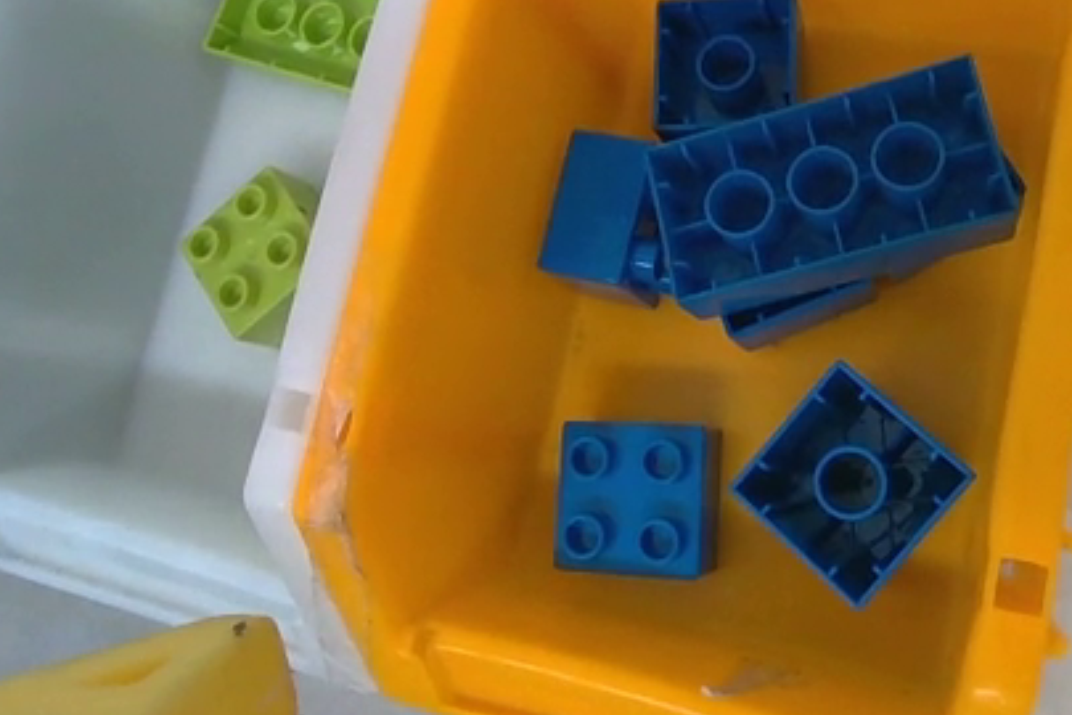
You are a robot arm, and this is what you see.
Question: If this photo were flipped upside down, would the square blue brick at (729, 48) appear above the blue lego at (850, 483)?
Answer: no

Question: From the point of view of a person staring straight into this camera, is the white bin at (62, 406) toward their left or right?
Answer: right

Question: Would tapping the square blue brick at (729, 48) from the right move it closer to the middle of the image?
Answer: yes

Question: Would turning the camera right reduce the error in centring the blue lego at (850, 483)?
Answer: yes

